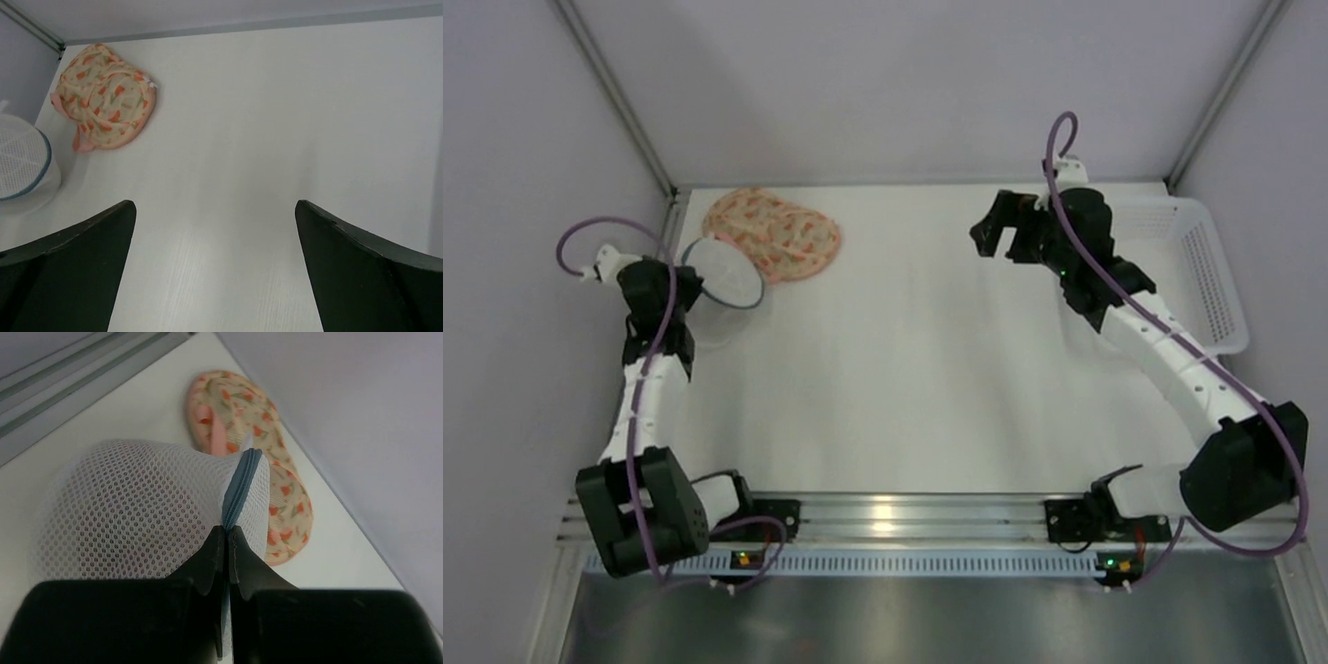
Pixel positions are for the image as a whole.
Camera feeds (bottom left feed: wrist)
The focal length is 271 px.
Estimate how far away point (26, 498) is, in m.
0.248
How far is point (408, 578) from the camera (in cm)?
69.4
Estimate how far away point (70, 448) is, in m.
0.279
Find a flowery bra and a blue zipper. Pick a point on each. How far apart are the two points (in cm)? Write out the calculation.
Flowery bra: at (277, 463), depth ≈ 42.7 cm
Blue zipper: at (242, 487), depth ≈ 15.3 cm
Offset in the image plane ≈ 8.8 cm
Depth offset = 42.7 - 15.3 = 27.4 cm
Total distance = √(offset in the image plane² + depth offset²) = √(8.8² + 27.4²) = 28.8 cm
